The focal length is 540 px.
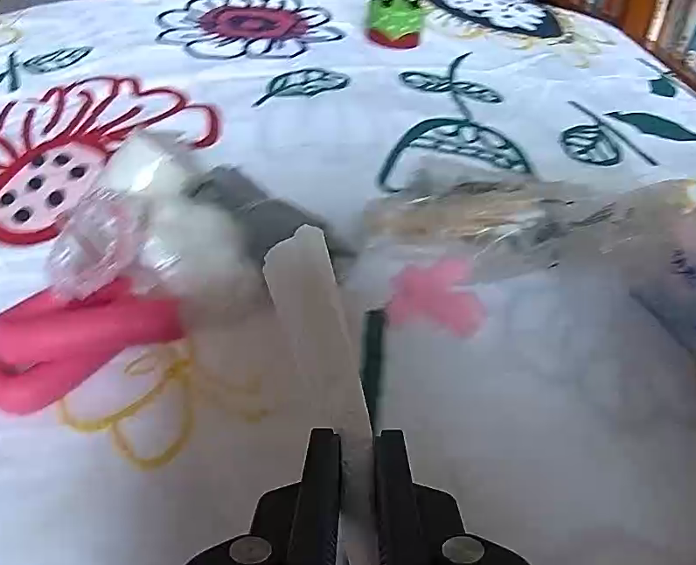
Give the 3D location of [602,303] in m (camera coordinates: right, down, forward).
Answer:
(0.116, 0.009, 0.227)

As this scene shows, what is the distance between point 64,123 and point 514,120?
0.283 metres

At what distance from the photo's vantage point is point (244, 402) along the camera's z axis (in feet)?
0.589

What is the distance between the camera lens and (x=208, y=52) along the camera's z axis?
0.354 metres

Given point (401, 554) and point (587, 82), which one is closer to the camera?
point (401, 554)

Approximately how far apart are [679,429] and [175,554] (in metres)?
0.194

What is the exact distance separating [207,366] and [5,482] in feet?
0.281

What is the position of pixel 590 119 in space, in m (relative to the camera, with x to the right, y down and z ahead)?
(0.174, -0.119, 0.349)

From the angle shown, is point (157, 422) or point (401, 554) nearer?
point (401, 554)

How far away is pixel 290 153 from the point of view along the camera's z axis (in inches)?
10.84

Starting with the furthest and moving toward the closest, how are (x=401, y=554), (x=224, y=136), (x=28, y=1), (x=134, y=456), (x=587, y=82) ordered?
(x=28, y=1) > (x=587, y=82) > (x=224, y=136) > (x=134, y=456) > (x=401, y=554)

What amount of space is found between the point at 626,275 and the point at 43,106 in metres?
0.357

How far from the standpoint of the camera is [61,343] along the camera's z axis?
6.37 inches

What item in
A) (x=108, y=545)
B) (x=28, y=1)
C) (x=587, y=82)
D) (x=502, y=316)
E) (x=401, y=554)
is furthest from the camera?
(x=28, y=1)

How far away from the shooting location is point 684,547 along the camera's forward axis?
151 millimetres

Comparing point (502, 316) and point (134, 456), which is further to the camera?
point (502, 316)

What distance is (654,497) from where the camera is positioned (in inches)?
6.48

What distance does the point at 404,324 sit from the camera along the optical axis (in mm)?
209

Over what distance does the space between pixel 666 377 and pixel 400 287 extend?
0.124 metres

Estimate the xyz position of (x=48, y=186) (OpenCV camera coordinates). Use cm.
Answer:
(-15.5, -5.1, 24.6)

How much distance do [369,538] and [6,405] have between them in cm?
13.3

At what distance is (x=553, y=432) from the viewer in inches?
7.13

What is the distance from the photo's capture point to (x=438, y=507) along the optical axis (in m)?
0.092
